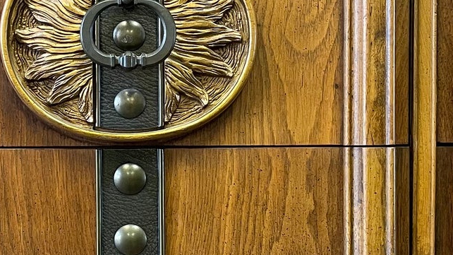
**Question:** distance from camera to the oval sunburst medallion seen at (x=183, y=56)?
**Answer:** ~1.36 m

